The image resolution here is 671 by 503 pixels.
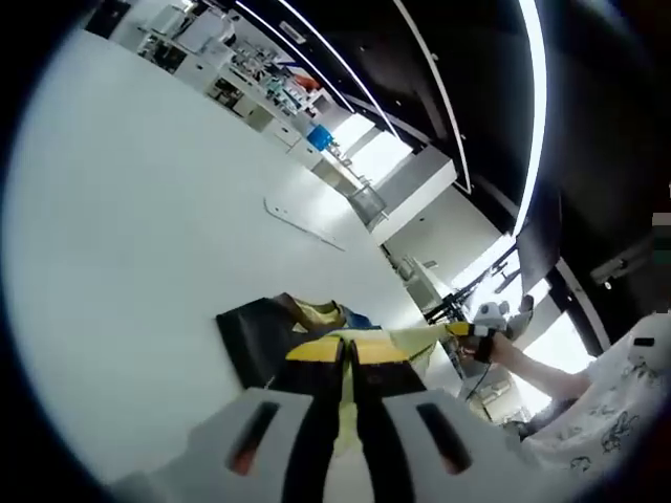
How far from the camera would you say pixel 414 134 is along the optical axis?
4.614m

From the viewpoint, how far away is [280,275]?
33.9 centimetres

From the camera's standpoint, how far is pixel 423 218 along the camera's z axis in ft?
17.040

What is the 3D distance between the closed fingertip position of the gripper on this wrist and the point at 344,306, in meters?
0.296

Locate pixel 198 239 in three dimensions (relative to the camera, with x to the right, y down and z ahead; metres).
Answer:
(-0.189, -0.008, 0.241)

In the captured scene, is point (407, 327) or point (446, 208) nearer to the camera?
point (407, 327)

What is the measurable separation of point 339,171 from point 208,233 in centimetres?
301.1

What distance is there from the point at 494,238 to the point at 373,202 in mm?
3281

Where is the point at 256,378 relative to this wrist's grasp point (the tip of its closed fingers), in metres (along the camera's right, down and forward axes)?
(-0.081, 0.075, 0.045)

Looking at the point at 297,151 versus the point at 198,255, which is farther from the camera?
the point at 297,151

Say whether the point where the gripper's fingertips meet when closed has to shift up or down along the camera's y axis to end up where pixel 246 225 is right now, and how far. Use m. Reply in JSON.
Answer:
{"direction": "up", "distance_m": 0.085}

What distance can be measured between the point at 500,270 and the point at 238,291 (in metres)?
2.178

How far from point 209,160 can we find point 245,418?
477 mm

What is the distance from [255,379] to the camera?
0.168 metres

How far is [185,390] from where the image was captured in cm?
11.3

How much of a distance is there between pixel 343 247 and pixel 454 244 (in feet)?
15.622

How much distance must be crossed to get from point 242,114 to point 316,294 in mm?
4775

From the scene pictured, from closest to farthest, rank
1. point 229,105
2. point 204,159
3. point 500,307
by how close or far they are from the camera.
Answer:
point 204,159 → point 500,307 → point 229,105

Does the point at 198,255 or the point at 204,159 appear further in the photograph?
the point at 204,159

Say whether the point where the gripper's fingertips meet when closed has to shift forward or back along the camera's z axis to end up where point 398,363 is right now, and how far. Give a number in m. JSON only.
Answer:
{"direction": "back", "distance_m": 0.038}

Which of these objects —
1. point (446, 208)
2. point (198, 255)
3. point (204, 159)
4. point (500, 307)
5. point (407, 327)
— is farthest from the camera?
point (446, 208)

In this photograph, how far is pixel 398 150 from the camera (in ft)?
17.975

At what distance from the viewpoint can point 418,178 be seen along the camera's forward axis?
4275 mm

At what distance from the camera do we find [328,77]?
4.927m

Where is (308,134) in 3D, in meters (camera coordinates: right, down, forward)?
(-0.452, -1.404, 2.514)

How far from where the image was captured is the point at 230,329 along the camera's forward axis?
0.188 meters

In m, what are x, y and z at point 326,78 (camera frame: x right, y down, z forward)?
(-0.510, -4.749, 4.919)
